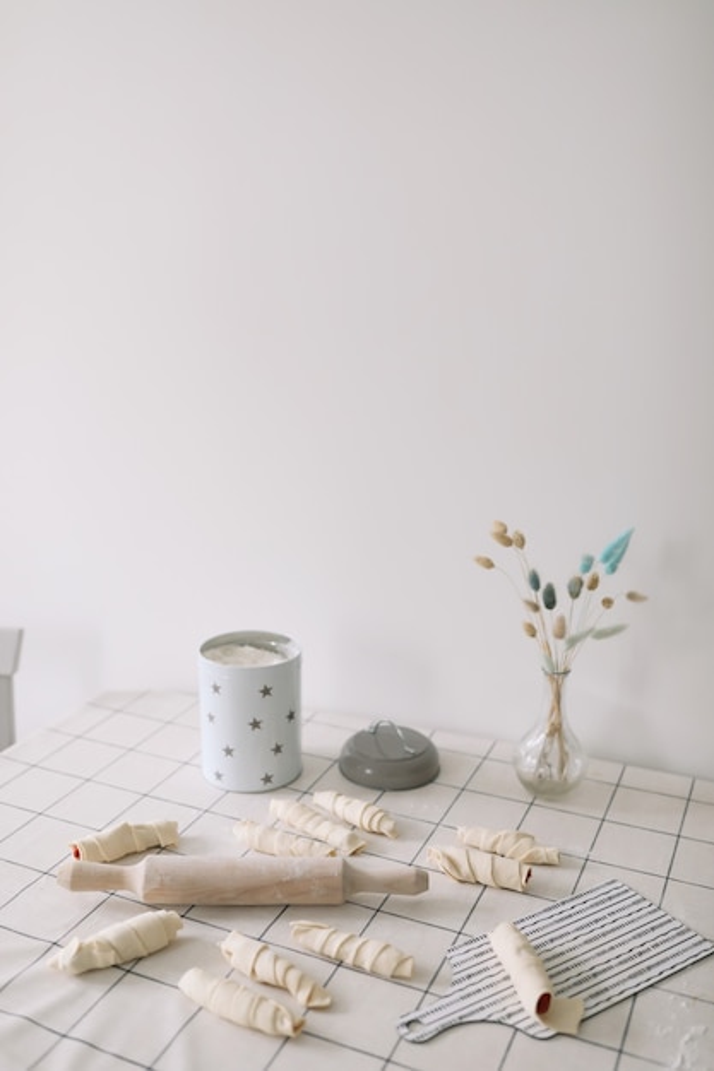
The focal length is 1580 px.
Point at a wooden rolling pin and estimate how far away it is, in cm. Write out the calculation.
Position in the image: (245, 878)
Opposite edges: (57, 878), (427, 881)
Size in pixels = sqrt((427 - 57)^2 + (881 - 878)^2) = 370 px
Real size ≈ 35.3 cm
Distance = focal length * real size / size in pixels = 1580 * 35.3 / 370 = 150.7 cm
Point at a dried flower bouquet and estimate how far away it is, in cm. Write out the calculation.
Position in the image: (560, 640)
Opposite edges: (553, 791), (584, 555)
Size in pixels = sqrt((584 - 553)^2 + (791 - 555)^2) = 238 px
Real size ≈ 26.1 cm
Distance = focal length * real size / size in pixels = 1580 * 26.1 / 238 = 173.3 cm
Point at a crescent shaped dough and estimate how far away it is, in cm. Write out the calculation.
Position in the image: (119, 943)
Opposite edges: (50, 965), (182, 921)
Size in pixels = sqrt((182 - 50)^2 + (965 - 921)^2) = 139 px
Real size ≈ 12.6 cm
Distance = focal length * real size / size in pixels = 1580 * 12.6 / 139 = 143.2 cm
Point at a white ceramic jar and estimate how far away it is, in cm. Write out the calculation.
Position in the image: (250, 710)
Opposite edges: (249, 632), (252, 791)
Size in pixels = sqrt((252 - 249)^2 + (791 - 632)^2) = 159 px
Real size ≈ 17.5 cm
Distance = focal length * real size / size in pixels = 1580 * 17.5 / 159 = 173.9 cm
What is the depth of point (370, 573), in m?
1.918
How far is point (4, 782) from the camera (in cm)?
173.6
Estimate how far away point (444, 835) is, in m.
1.653
